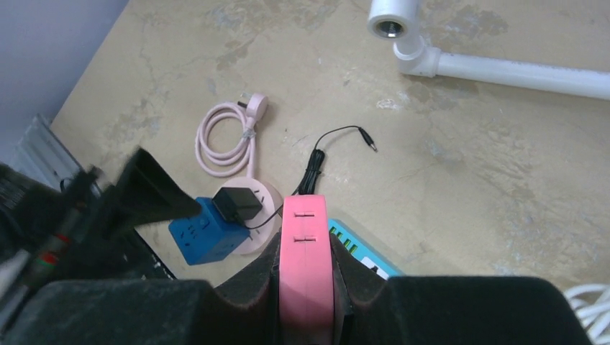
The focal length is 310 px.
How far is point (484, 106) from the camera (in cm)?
35.5
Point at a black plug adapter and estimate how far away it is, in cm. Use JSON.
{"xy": [238, 205], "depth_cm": 35.4}
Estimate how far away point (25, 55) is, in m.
0.546
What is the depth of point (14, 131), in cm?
60.2
